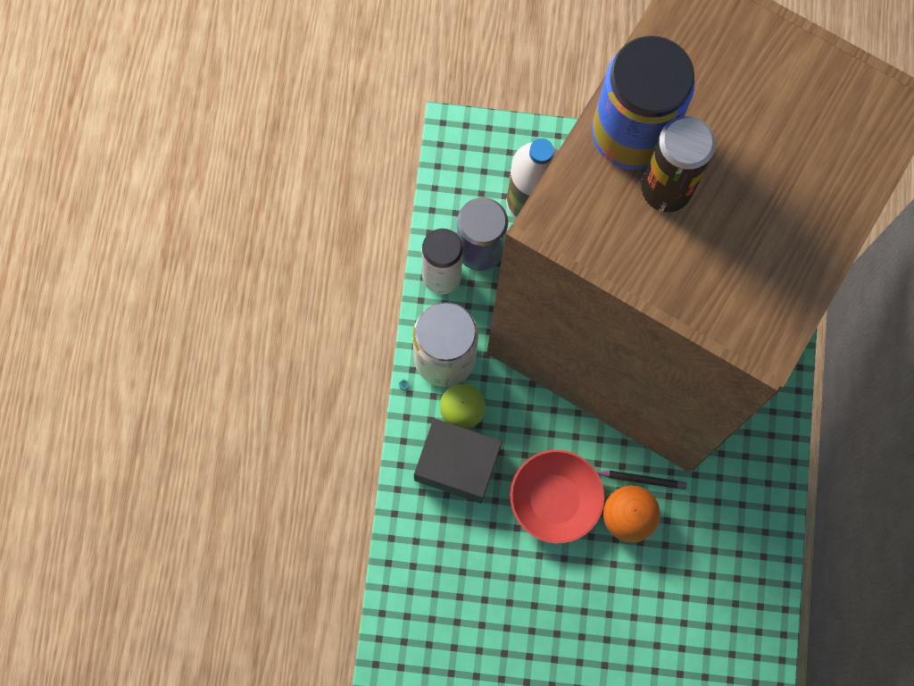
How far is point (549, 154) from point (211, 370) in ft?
3.453

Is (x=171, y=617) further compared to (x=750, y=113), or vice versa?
(x=171, y=617)

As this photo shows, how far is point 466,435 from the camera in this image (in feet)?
6.404

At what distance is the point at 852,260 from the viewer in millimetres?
1530

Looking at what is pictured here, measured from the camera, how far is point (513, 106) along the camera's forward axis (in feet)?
9.415

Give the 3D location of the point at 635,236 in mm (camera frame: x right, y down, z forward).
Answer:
(181, -108, 1532)

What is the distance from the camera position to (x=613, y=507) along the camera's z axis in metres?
1.933

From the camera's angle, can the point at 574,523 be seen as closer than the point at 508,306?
No

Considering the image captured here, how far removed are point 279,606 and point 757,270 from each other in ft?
4.522

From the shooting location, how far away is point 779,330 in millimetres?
1511

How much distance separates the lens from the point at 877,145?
1.560 m

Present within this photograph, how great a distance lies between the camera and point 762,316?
151.4cm

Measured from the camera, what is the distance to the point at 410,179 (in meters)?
2.831

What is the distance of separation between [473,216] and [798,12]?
49.49 inches

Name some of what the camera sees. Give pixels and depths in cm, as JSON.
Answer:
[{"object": "jar", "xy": [444, 344], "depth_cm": 189.1}]

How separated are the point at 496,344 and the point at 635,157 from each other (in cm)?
50.5

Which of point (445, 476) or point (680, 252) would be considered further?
point (445, 476)

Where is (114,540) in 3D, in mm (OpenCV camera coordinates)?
(-603, 348, 2661)
